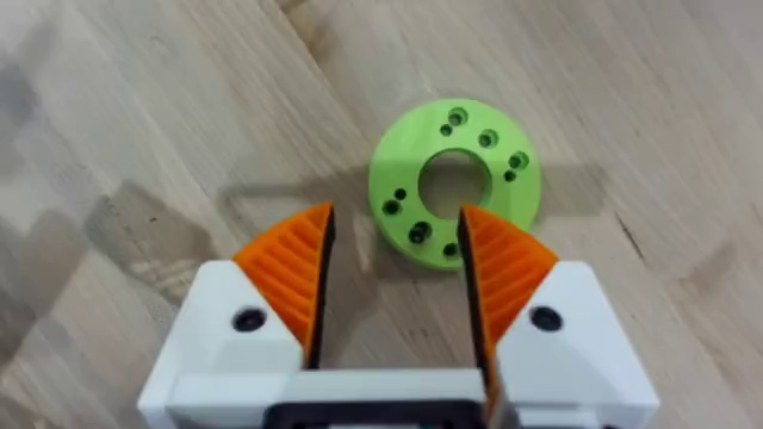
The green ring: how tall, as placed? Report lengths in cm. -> 2.1 cm
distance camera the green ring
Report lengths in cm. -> 22.8 cm
